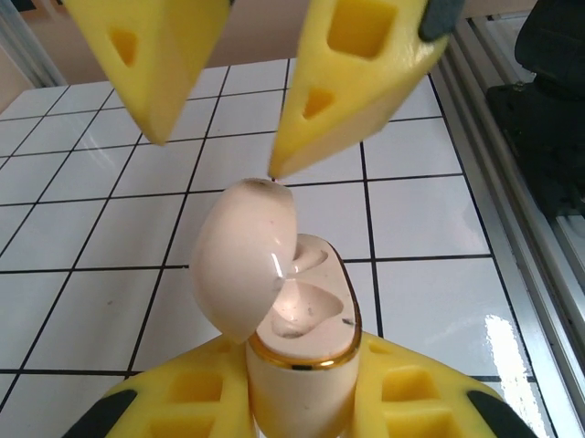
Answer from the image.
The depth offset of pixel <97, 164> relative to pixel <192, 319> is 6.6 inches.
Depth-wise, of pixel <39, 403> and pixel <310, 285>, the nearer is pixel <310, 285>.
The distance between the lens and pixel <398, 103> is 3.1 inches.
The camera's distance to pixel <352, 314> comes out to 2.6 inches.
Straight-line distance, pixel <97, 164> to pixel <398, 103>: 19.3 inches.
In camera coordinates, pixel <34, 398> has a depth of 11.2 inches.
